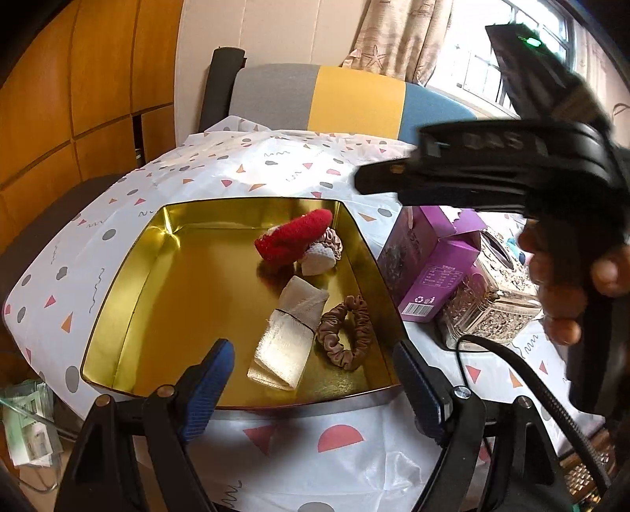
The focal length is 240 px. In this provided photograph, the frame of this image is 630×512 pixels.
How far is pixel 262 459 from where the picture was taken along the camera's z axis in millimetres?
149

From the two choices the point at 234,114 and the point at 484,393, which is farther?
the point at 234,114

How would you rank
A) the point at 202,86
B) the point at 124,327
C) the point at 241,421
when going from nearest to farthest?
the point at 241,421, the point at 124,327, the point at 202,86

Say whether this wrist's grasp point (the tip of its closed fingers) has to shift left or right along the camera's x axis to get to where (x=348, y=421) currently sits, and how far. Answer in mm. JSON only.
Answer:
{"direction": "right", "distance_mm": 31}

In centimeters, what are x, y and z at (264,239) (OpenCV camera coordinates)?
(-5.6, -4.1, 27.2)

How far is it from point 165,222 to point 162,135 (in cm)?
121.8

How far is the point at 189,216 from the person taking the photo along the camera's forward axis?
0.331 metres

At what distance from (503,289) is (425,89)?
106.6cm

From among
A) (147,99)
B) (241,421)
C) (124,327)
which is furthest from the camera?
(147,99)

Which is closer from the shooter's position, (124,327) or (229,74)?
(124,327)

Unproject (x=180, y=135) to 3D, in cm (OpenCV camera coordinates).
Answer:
(-84.7, -89.2, 118.5)

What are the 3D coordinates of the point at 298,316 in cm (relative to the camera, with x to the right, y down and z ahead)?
(-1.3, 3.7, 21.9)

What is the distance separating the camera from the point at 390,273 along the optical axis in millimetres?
287

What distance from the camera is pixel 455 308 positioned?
23.7cm

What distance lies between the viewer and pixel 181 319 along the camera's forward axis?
232mm

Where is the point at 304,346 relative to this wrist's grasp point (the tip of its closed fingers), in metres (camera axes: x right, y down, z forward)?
(-0.007, 0.027, 0.076)

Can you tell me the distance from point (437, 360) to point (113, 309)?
35.4cm

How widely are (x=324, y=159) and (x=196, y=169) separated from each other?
329 millimetres

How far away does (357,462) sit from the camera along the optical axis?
0.152 meters

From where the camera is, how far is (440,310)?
26.3 cm

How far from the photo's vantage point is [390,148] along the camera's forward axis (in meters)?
0.806

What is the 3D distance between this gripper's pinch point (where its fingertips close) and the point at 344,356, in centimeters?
9.1

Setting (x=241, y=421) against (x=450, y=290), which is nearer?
(x=241, y=421)

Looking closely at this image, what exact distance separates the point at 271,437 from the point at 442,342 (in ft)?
0.711

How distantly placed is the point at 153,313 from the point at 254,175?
367 millimetres

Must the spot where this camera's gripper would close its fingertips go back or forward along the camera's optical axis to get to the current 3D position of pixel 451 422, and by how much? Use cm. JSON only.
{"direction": "back", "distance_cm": 7.1}

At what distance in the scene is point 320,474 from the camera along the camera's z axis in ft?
0.472
